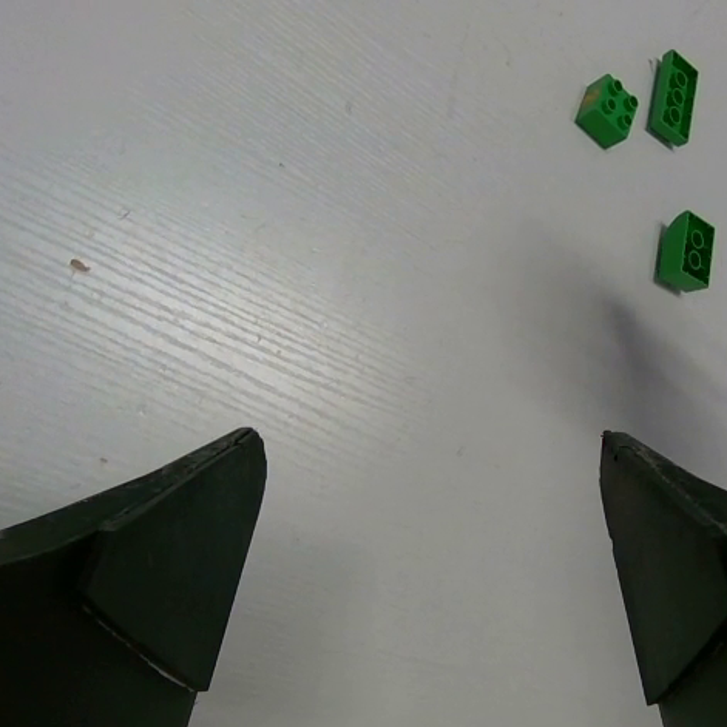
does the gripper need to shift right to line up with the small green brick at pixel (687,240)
yes

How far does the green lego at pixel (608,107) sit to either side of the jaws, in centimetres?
To line the gripper up with the green lego at pixel (608,107), it needs to move 10.3 centimetres to the right.

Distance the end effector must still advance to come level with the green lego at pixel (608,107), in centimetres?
The forward offset of the green lego at pixel (608,107) from the gripper's fingertips along the gripper's axis is 29.5 centimetres.

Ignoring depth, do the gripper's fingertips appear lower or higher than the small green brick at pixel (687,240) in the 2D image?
In the 2D image, the gripper's fingertips appear lower than the small green brick at pixel (687,240).

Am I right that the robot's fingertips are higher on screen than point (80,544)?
Yes.

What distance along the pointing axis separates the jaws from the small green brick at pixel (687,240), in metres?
Along the tool axis, the small green brick at pixel (687,240) sits beyond the tool tip by 0.262 metres.

